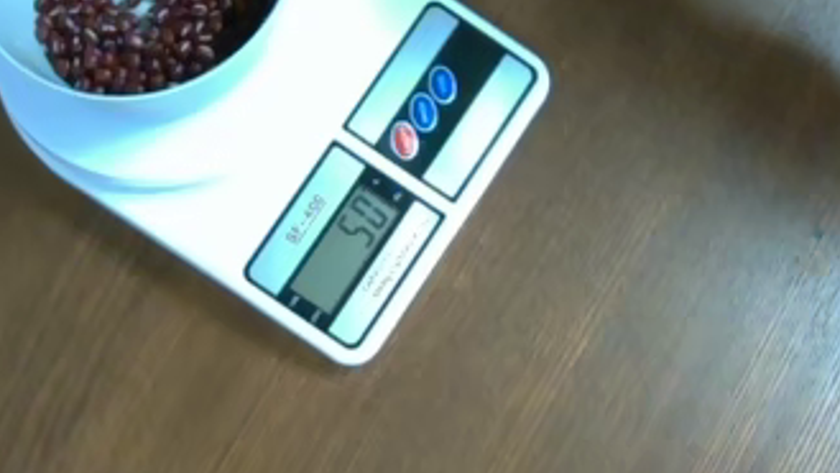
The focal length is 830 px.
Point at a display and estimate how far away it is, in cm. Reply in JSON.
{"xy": [366, 216], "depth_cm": 33.8}
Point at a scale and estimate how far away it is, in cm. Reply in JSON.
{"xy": [315, 177], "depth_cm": 33.8}
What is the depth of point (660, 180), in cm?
35.4
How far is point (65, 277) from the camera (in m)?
0.36
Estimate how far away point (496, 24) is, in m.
0.37
